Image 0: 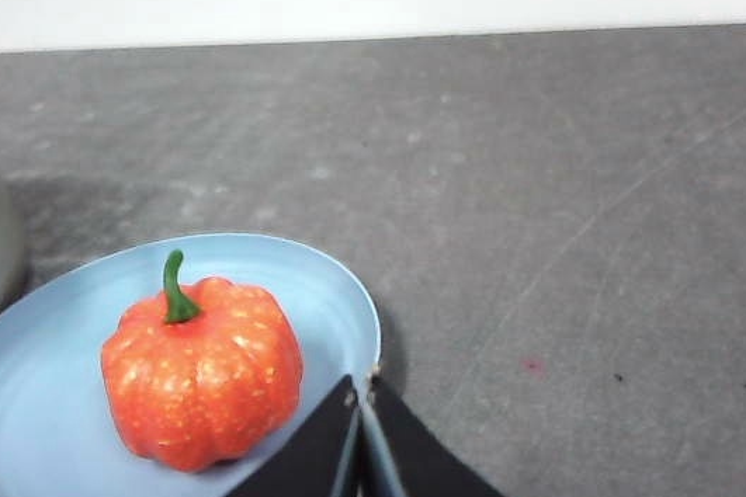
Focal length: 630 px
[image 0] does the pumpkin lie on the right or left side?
Left
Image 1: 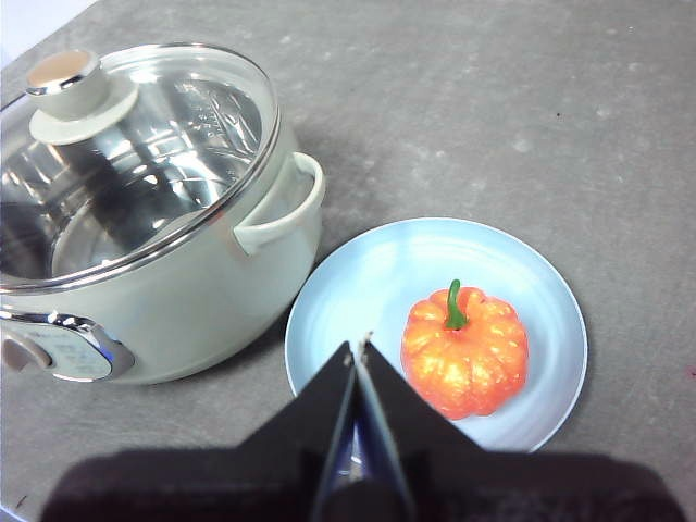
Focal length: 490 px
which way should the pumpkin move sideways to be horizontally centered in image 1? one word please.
Left
